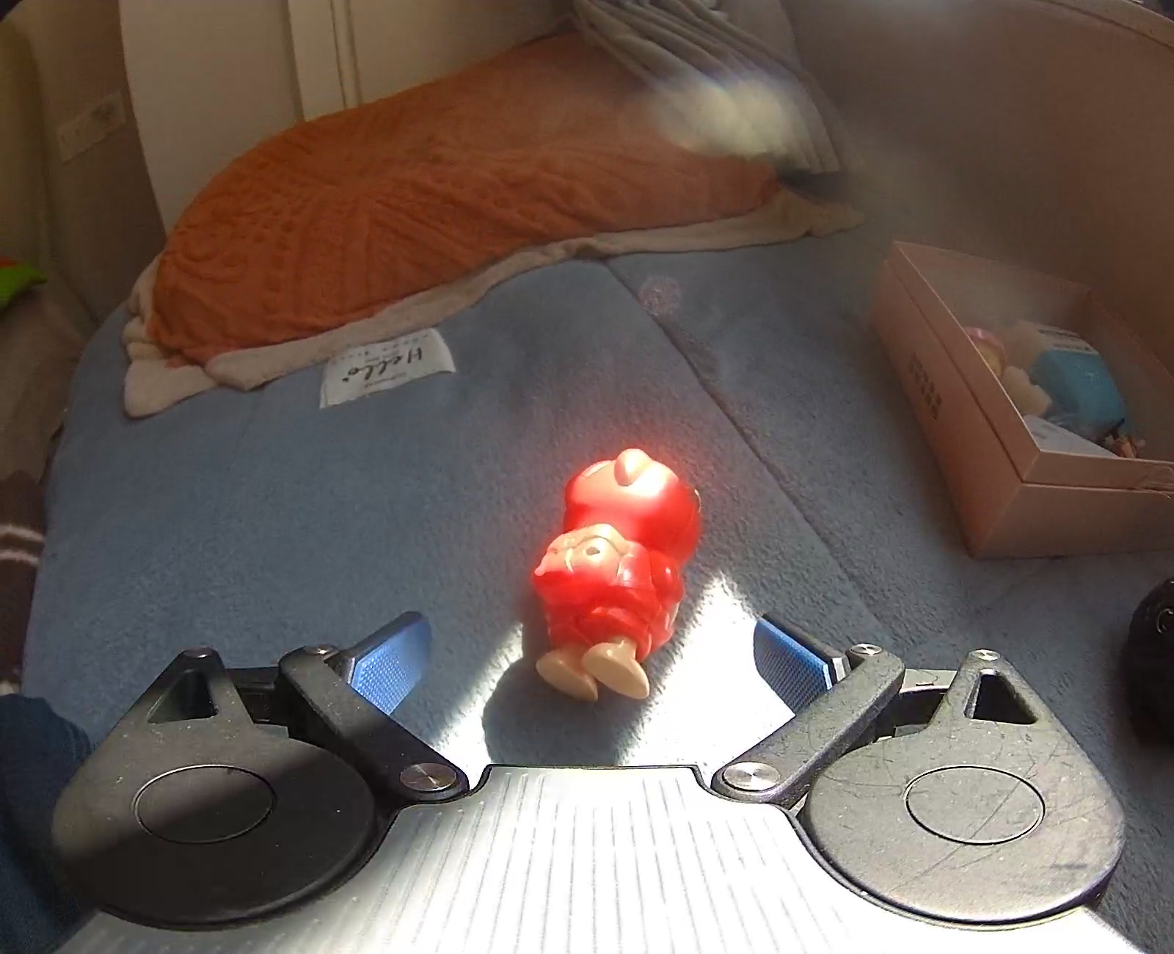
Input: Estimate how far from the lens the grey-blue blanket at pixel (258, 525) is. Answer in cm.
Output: Its depth is about 23.7cm.
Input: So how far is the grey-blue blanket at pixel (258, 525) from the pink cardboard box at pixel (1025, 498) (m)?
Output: That's roughly 0.349m.
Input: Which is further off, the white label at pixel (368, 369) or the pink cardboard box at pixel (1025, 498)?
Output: Farther: the white label
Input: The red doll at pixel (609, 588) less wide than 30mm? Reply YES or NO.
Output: NO
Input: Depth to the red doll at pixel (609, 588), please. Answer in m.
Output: Roughly 0.161m.
